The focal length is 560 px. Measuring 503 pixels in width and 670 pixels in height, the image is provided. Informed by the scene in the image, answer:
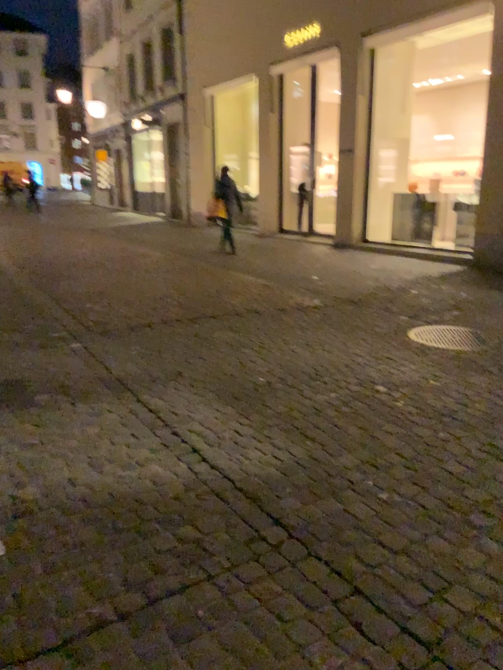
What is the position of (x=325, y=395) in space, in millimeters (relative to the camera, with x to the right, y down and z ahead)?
(448, 407, 3359)

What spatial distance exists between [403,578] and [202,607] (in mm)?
665

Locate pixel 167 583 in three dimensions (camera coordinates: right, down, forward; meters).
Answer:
(-0.27, 0.83, 1.80)

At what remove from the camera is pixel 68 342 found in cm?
440

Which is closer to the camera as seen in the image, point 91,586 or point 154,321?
point 91,586

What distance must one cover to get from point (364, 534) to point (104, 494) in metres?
1.05

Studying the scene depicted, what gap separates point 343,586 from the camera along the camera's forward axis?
1802 mm

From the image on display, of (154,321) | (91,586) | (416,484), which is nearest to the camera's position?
(91,586)

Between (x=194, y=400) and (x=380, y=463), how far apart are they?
1212 millimetres

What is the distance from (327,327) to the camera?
489cm

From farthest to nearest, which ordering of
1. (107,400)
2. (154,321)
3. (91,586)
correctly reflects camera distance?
(154,321)
(107,400)
(91,586)

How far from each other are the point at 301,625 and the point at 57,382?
2.47 metres

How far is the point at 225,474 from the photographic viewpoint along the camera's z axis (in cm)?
251

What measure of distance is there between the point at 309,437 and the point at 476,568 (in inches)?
43.0

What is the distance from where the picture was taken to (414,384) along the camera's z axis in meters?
3.51

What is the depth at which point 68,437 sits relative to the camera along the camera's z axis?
2.85 metres

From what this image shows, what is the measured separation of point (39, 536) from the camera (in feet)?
6.64

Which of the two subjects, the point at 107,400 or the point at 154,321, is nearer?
the point at 107,400

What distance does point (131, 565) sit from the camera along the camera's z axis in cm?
188

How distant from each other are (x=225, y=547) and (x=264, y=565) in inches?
6.7

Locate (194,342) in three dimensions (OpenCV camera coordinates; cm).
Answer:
(-45, 12, 441)

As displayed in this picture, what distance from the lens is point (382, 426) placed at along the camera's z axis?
9.61 feet
